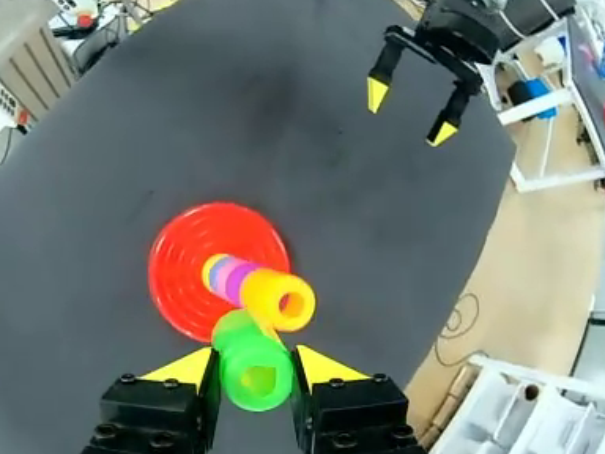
the spot at pixel 427,391 distance from viewpoint:
143.6 centimetres
the spot at pixel 405,453 distance from viewpoint:
6.3 centimetres
the spot at pixel 452,330-the spot at pixel 334,355 closer to camera:
the spot at pixel 334,355
shallower of the spot at pixel 115,427 and the spot at pixel 508,276:
the spot at pixel 115,427
the spot at pixel 100,325 camera distance:
34.2 centimetres
3D dist the spot at pixel 334,355 to the spot at pixel 452,330:
131.9 centimetres
